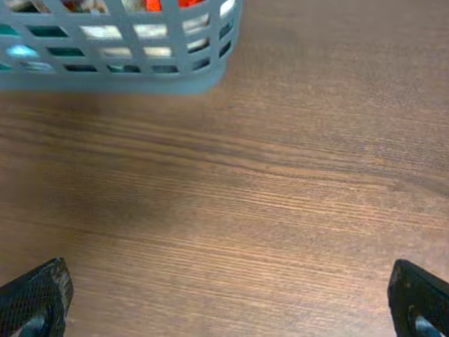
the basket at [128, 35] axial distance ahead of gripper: 16.2 cm
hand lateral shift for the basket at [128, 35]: left: 7.1 cm
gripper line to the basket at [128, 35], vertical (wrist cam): up: 5.6 cm
